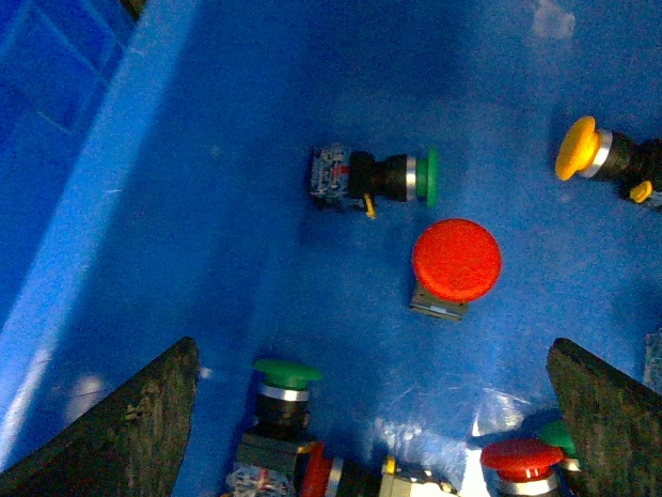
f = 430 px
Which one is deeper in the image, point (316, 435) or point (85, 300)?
point (316, 435)
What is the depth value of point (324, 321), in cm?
about 26.1cm
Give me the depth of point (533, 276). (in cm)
about 25.8cm
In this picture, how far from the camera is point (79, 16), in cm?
about 23.4cm
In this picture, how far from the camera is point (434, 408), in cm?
about 24.0cm
